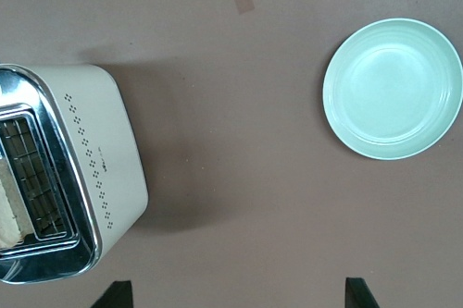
If you compare the green plate located at x=394, y=85 and the toaster located at x=56, y=120, the one nearest the gripper jaws is the toaster.
